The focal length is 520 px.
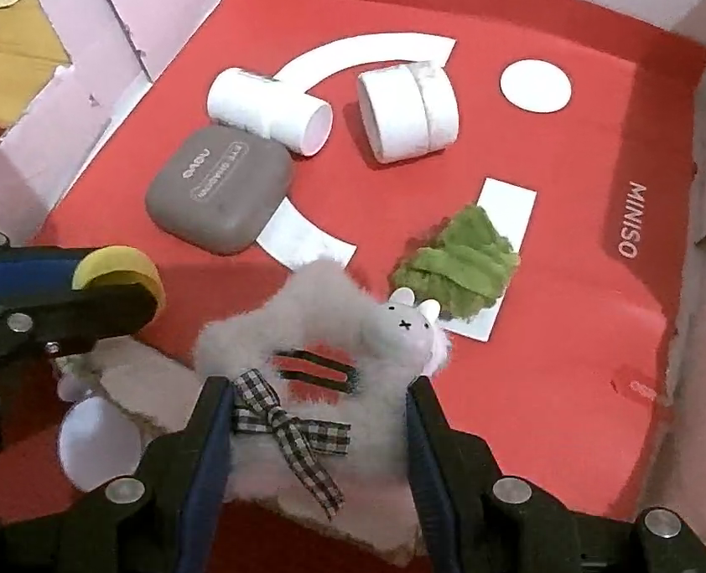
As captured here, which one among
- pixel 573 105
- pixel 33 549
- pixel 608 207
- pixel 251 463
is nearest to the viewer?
pixel 33 549

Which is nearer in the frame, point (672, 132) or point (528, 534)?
point (528, 534)

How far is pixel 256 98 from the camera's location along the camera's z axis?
190 millimetres

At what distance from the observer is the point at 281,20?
9.58 inches

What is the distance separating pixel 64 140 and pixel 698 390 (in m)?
0.27

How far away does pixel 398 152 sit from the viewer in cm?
18.4

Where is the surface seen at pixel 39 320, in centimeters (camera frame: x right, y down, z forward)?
(-8.5, 1.0, 12.3)

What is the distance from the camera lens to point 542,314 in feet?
0.55

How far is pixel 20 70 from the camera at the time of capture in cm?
27.7

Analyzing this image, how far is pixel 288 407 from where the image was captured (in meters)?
0.11

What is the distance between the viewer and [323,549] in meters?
0.15

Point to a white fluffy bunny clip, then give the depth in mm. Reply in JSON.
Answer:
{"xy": [319, 344], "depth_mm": 125}

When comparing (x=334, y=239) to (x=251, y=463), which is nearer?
(x=251, y=463)

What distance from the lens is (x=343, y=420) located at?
11.0cm

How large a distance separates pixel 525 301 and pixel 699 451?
78 millimetres

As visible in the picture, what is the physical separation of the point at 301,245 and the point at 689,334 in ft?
0.48

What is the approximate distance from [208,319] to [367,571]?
103 millimetres

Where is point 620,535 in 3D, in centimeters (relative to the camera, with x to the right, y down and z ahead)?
(4.5, 4.2, 7.1)
